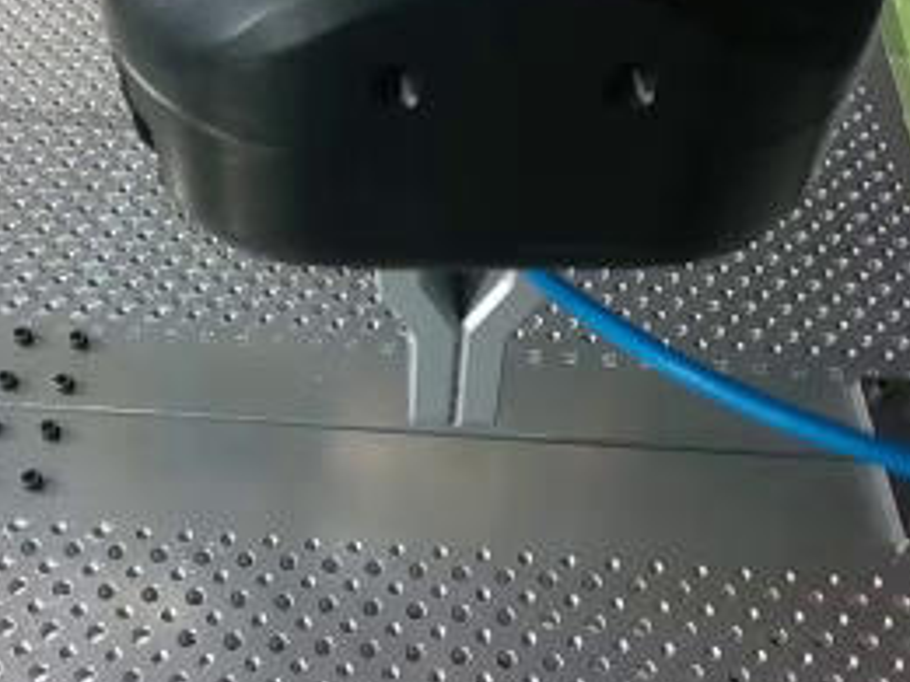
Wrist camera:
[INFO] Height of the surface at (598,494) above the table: 0 mm
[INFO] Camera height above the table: 439 mm
